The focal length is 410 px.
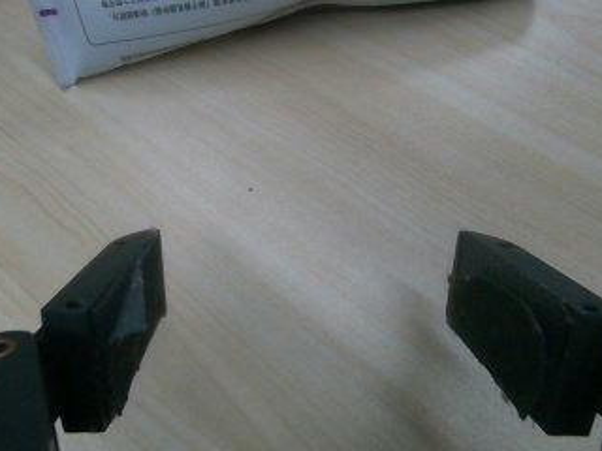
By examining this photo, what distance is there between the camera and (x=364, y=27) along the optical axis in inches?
6.62

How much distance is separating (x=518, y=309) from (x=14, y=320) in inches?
5.30

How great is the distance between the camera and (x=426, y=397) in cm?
11.3

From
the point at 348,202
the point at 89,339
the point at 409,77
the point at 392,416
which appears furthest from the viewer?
the point at 409,77

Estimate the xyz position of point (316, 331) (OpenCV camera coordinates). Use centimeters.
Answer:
(0.4, 3.1, 11.9)

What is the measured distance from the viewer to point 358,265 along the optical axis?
0.128m

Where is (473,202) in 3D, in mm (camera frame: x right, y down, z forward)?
(55, -8, 137)

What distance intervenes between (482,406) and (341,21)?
0.483 ft

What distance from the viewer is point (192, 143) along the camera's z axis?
0.145 meters

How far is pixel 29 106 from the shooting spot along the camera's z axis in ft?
0.498

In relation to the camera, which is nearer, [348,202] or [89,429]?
[89,429]

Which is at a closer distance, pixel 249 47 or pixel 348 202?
pixel 348 202

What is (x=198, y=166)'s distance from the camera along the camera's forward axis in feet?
0.464

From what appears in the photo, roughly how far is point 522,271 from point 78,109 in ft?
0.510

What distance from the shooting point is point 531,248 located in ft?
0.429

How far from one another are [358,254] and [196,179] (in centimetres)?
6.0

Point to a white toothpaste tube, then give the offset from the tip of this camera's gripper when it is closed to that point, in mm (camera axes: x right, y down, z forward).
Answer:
[200, 23], offset (-35, -78, 29)

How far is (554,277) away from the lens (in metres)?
0.072
